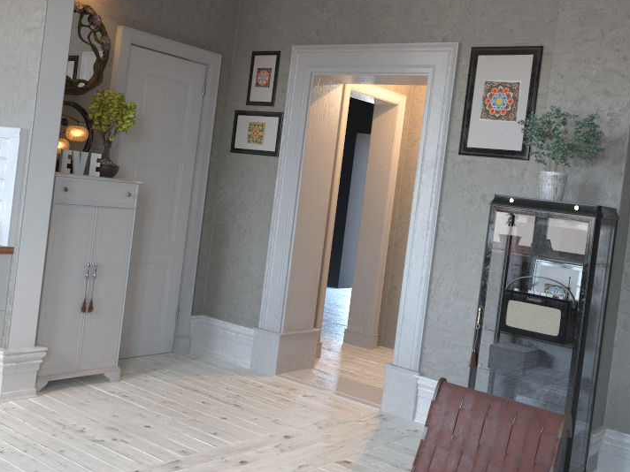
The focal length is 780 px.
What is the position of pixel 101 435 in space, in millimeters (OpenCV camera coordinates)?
(-1091, 1016, 4030)

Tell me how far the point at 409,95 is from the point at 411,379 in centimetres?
307

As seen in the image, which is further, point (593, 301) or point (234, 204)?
point (234, 204)

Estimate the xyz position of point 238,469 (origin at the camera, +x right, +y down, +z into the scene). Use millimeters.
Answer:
(-367, 1116, 3797)

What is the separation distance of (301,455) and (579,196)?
6.62 feet

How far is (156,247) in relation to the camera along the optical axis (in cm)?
569

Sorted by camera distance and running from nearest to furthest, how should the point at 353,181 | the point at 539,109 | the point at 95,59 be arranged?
the point at 539,109
the point at 95,59
the point at 353,181

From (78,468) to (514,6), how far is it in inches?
138

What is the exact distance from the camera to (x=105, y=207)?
4.79 m

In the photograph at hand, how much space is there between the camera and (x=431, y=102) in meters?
4.99

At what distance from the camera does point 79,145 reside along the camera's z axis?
5.06 meters

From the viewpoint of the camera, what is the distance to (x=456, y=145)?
16.1 ft

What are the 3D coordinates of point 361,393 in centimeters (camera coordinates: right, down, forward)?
(32, 108, 545)

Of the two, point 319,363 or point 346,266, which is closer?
point 319,363

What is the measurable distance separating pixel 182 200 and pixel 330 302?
13.7ft

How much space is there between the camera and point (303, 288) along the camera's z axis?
5.84m

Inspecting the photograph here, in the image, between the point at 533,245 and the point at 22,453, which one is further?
the point at 533,245

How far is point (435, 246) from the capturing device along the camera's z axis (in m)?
4.98

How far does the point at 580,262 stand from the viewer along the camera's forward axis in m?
3.81

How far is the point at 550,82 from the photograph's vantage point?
4344 mm

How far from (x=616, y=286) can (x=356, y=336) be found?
10.7 feet

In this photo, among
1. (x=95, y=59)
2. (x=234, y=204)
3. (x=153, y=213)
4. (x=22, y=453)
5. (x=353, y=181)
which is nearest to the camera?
(x=22, y=453)

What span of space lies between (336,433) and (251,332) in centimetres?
147
